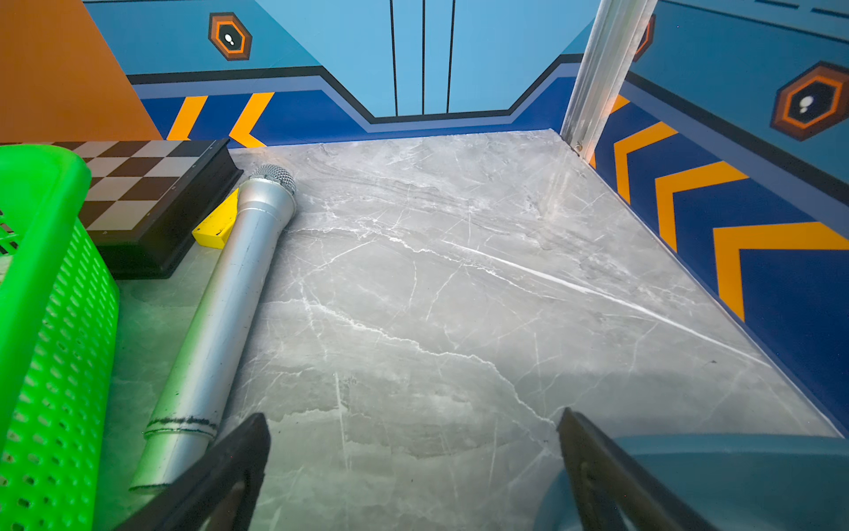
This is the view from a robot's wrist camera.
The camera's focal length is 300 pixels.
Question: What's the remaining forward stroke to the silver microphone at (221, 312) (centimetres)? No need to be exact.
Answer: 9 cm ahead.

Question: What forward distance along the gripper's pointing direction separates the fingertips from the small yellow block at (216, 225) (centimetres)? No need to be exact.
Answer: Estimated 19 cm.

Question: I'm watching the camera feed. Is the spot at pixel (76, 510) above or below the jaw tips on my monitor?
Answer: The spot at pixel (76, 510) appears below the jaw tips in the camera image.

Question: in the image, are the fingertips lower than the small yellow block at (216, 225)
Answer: Yes.

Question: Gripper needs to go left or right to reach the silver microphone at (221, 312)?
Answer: Confirmed: left.

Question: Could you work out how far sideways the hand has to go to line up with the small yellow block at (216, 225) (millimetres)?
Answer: 180 mm to the left or so.

